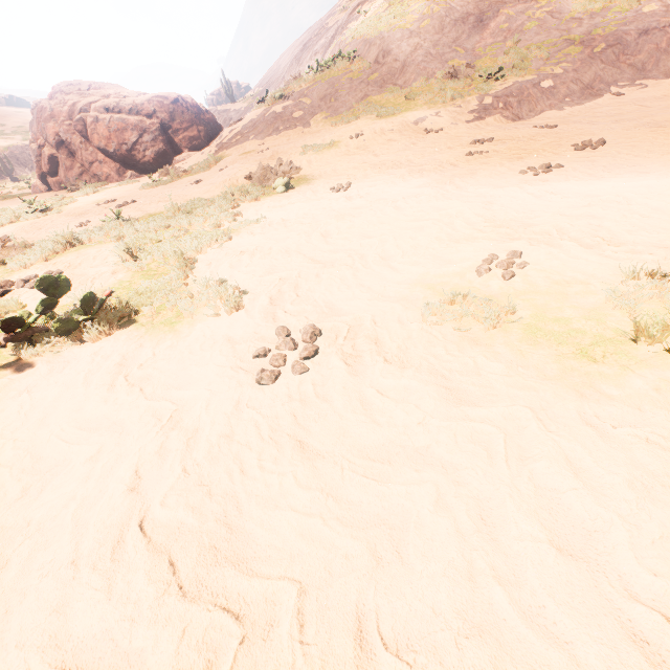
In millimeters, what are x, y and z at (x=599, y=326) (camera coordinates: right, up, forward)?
(1791, 60, 2270)

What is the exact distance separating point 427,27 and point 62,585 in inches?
806

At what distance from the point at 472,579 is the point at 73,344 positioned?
3.69 meters

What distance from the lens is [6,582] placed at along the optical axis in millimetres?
1481

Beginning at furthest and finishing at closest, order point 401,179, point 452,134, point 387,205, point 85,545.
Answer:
point 452,134 → point 401,179 → point 387,205 → point 85,545

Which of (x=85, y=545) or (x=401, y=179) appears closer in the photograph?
(x=85, y=545)

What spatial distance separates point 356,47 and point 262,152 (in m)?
7.99

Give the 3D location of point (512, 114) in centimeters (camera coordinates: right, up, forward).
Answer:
(610, 758, 1152)

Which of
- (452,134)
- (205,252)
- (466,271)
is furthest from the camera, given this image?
(452,134)

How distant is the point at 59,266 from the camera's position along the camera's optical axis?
5.72m

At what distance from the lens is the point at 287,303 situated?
10.9 feet

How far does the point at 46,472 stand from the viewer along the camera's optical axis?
1.99 metres

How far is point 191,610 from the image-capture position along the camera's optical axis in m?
1.27

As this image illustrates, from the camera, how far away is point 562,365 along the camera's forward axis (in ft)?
6.69

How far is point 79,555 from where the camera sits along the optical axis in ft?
5.06

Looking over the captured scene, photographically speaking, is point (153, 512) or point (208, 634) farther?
point (153, 512)

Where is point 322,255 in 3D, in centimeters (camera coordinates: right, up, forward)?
(-15, 99, 420)

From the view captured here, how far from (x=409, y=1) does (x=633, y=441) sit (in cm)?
2245

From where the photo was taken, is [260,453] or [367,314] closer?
[260,453]

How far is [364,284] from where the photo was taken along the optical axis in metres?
3.40

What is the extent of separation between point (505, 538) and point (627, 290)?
221 cm

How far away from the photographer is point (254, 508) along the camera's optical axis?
1.60 m

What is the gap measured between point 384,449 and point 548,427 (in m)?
0.82
